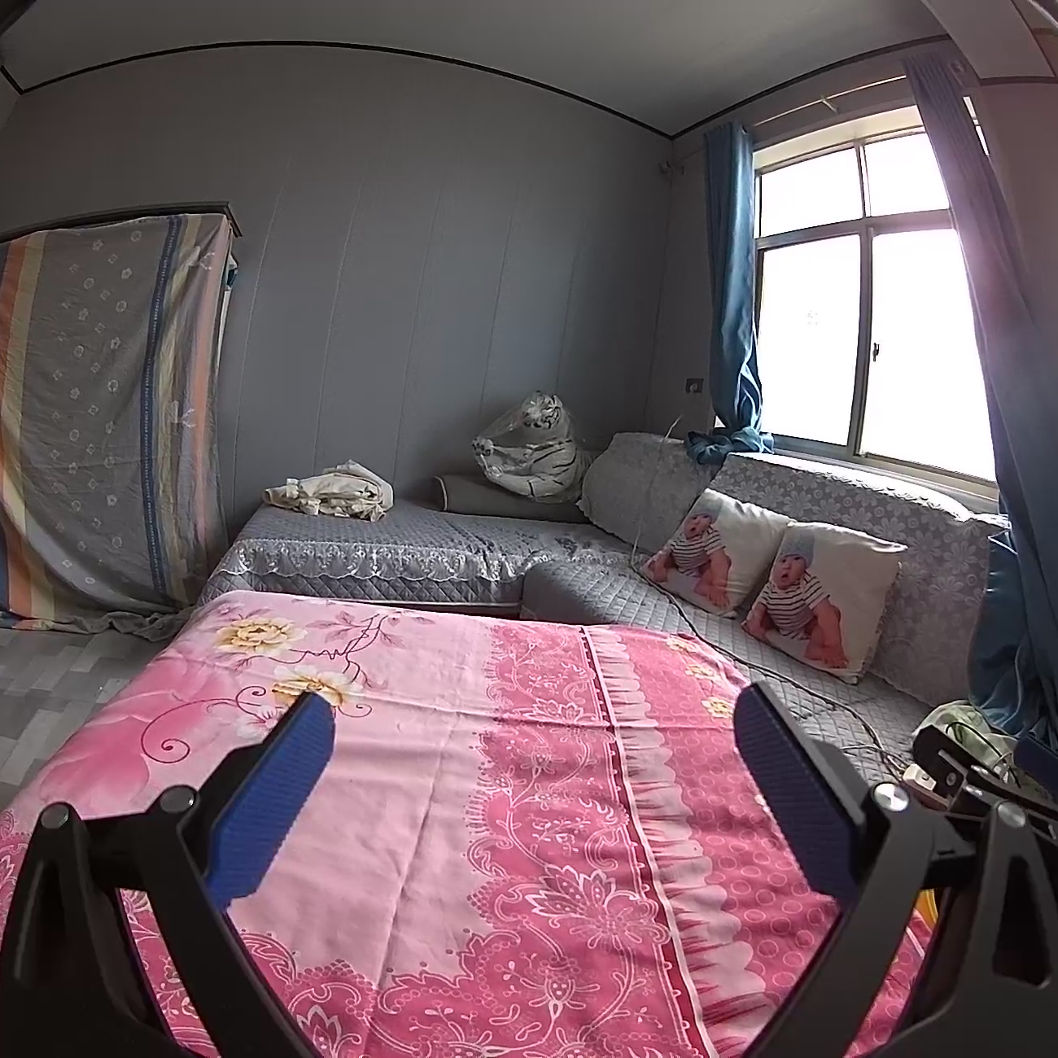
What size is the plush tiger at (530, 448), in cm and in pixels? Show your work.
Real size ≈ 53.1 cm
Opposite edges: (504, 413), (568, 500)
Size in the image = √((568 − 504)² + (500 − 413)²) = 108 px
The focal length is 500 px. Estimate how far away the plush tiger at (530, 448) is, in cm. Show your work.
Distance from the camera = focal length × real size / size in the image = 500 × 53.1 / 108 = 245.8 cm
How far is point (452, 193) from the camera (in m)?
2.055
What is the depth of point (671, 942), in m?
0.238
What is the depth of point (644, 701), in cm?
54.2
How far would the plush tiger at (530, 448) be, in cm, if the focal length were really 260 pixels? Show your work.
Distance from the camera = focal length × real size / size in the image = 260 × 53.1 / 108 = 127.8 cm
